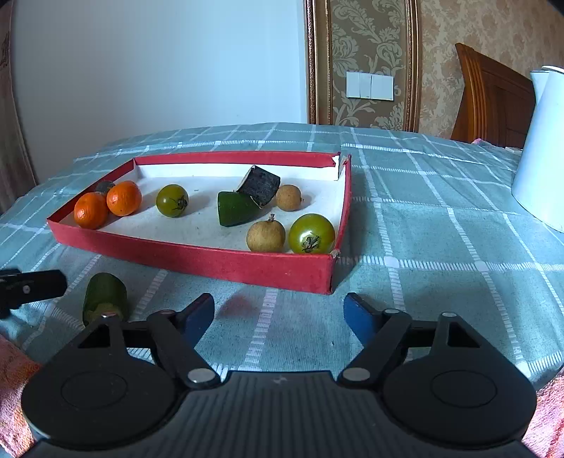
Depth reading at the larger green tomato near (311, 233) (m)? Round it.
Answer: Seen from the camera, the larger green tomato near (311, 233) lies at a depth of 0.18 meters.
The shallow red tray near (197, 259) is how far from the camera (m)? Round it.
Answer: The shallow red tray near (197, 259) lies at roughly 0.17 meters from the camera.
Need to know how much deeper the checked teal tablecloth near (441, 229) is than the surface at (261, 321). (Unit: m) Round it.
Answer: Along the depth axis, the checked teal tablecloth near (441, 229) lies beyond the surface at (261, 321) by 0.07 meters.
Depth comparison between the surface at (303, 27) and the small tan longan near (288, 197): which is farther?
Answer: Given the surface at (303, 27) and the small tan longan near (288, 197), the farther one from the lens is the surface at (303, 27).
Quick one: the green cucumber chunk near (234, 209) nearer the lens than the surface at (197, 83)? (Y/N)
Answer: Y
